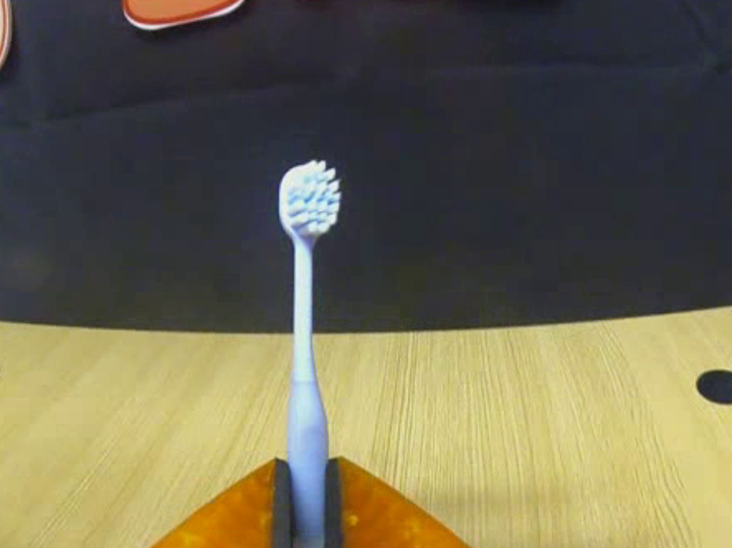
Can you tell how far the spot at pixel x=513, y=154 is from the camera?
0.403 meters
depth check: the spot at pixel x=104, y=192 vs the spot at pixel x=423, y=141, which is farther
the spot at pixel x=104, y=192
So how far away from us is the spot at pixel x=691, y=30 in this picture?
0.307 meters
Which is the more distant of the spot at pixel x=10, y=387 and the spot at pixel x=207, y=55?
the spot at pixel x=10, y=387
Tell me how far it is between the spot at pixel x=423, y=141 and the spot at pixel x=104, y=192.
0.320 meters
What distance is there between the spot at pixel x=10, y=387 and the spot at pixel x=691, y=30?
0.791 meters
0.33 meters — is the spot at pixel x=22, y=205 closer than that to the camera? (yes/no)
no
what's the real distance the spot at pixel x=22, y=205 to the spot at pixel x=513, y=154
0.523 meters
